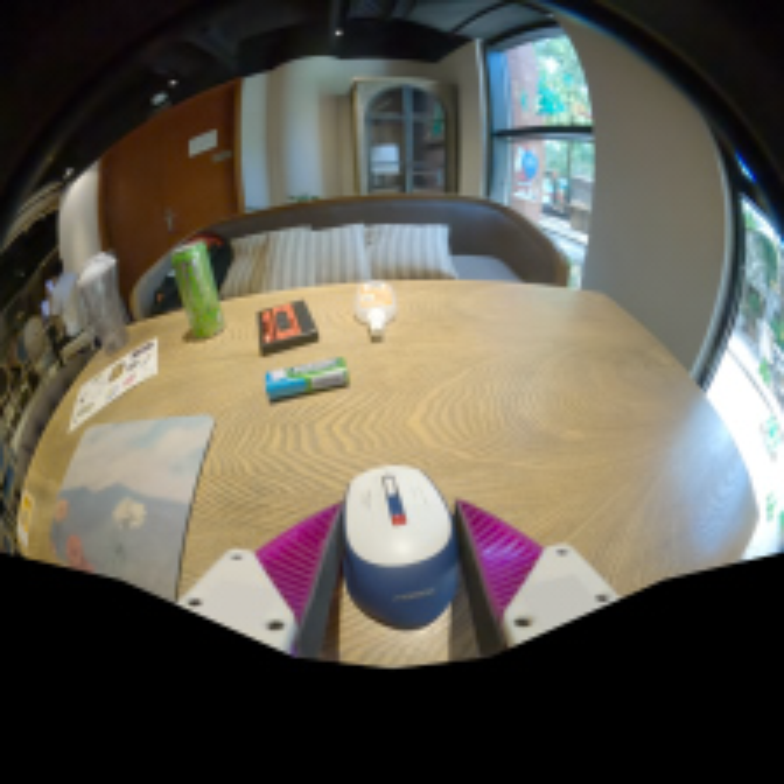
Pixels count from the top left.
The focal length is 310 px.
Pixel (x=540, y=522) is 0.0 in above the tabletop.
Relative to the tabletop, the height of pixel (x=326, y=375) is 0.7 in.
